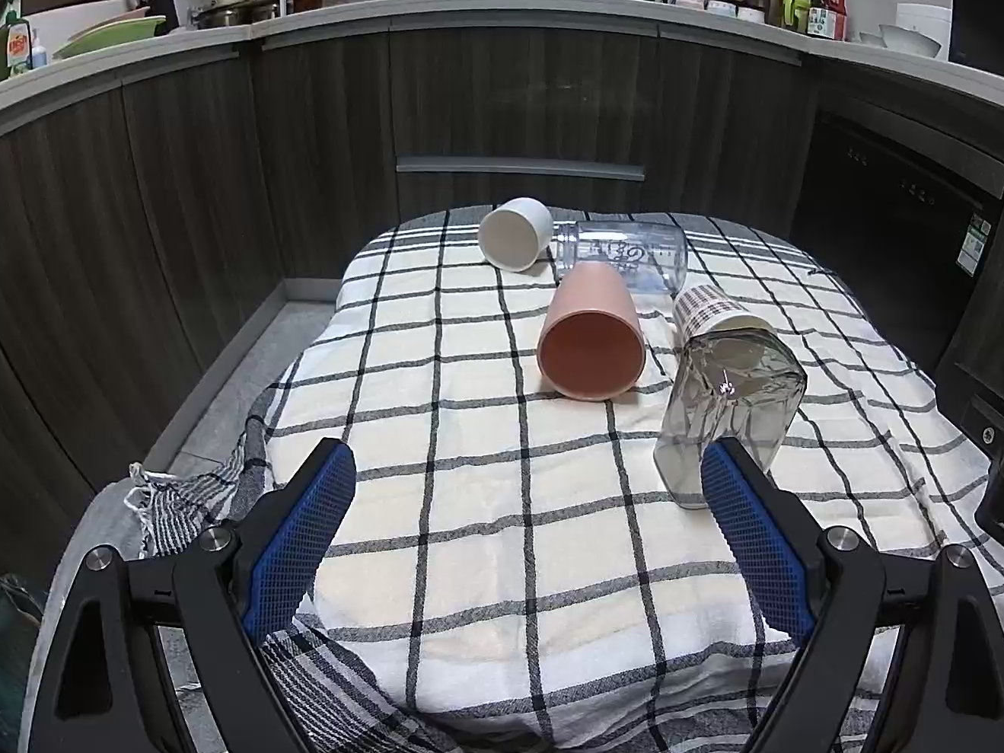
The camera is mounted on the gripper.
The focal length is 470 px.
### Can you tell me whether the small white cup @ (x=518, y=229) or the pink cup @ (x=591, y=342) is closer to the camera?
The pink cup sits closer.

### Planning a pinch grasp on the small white cup @ (x=518, y=229): how wide is it?
Looks like 2.6 inches.

### Report the point-to-point distance between the small white cup @ (x=518, y=229) and the pink cup @ (x=591, y=342).
Approximately 7.1 inches.

